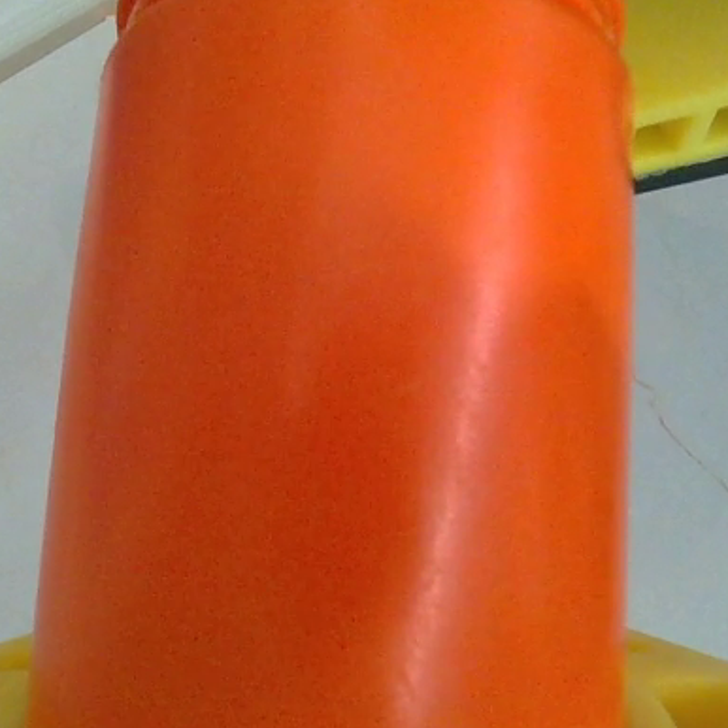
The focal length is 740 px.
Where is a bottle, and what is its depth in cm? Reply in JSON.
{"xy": [334, 400], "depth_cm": 5.5}
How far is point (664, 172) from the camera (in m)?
0.108
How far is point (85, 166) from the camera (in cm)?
42.1
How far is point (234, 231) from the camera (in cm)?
5.7
